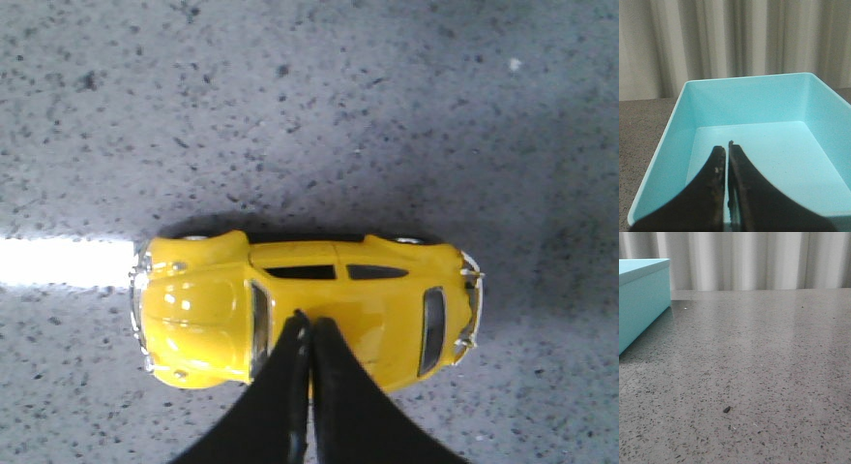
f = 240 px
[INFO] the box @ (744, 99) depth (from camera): 454 millimetres
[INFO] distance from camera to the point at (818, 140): 410 millimetres
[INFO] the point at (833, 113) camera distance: 355 millimetres
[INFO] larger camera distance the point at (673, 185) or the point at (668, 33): the point at (668, 33)
